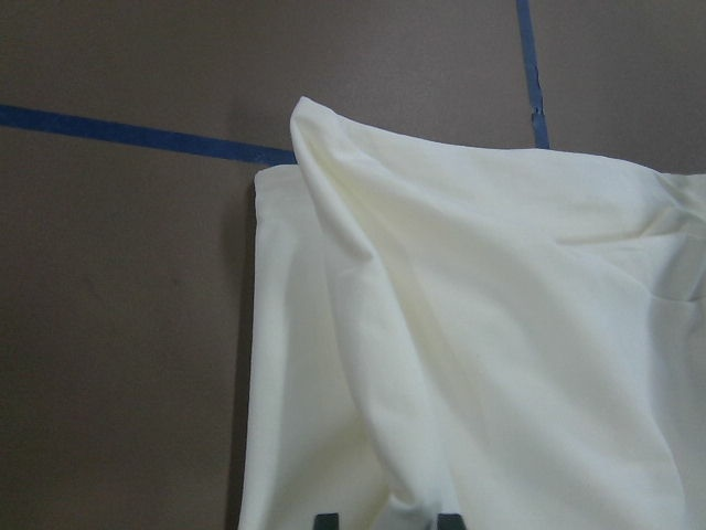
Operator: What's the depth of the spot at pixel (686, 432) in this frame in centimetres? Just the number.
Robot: 26.8
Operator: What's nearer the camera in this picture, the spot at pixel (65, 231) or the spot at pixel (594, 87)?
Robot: spot at pixel (65, 231)
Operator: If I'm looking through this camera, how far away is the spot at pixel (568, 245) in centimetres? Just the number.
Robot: 26.3
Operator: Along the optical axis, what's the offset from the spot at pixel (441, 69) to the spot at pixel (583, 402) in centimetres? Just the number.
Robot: -6.3
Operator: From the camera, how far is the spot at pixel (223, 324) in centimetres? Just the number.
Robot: 22.2
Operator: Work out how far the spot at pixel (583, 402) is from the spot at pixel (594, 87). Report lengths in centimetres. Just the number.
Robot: 21.3
